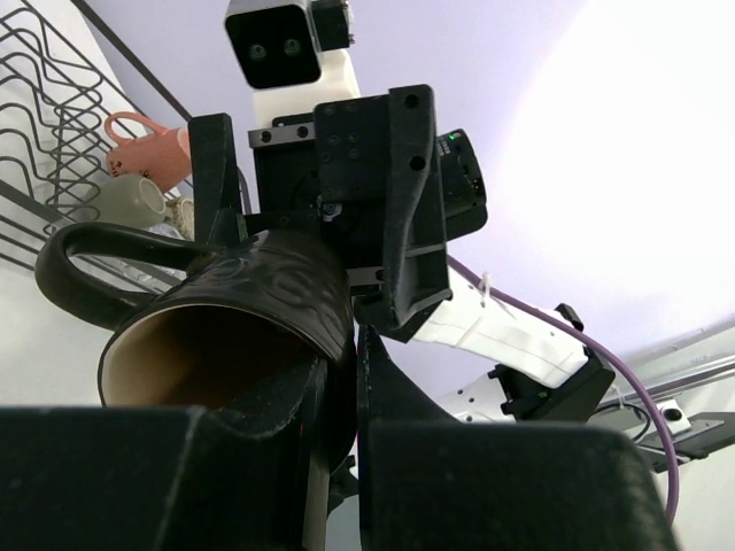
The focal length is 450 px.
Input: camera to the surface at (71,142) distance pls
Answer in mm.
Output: 488 millimetres
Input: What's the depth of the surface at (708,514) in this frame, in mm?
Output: 828 millimetres
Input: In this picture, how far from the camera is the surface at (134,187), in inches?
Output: 17.6 inches
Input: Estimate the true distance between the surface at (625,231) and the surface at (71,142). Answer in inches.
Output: 31.4 inches
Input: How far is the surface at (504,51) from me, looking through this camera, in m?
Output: 0.635 metres
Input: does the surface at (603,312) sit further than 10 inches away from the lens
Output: yes
